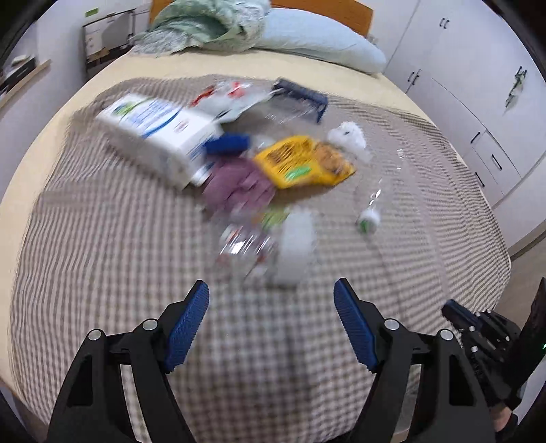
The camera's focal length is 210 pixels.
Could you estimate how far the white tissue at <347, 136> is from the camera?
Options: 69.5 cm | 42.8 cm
42.8 cm
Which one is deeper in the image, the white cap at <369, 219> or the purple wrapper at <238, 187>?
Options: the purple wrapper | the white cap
the white cap
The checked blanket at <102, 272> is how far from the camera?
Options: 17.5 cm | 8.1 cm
17.5 cm
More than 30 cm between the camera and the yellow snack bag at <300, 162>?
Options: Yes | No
No
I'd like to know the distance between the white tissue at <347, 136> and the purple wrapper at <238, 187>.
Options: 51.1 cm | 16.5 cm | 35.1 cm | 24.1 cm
35.1 cm
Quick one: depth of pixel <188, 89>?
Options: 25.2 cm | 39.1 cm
39.1 cm
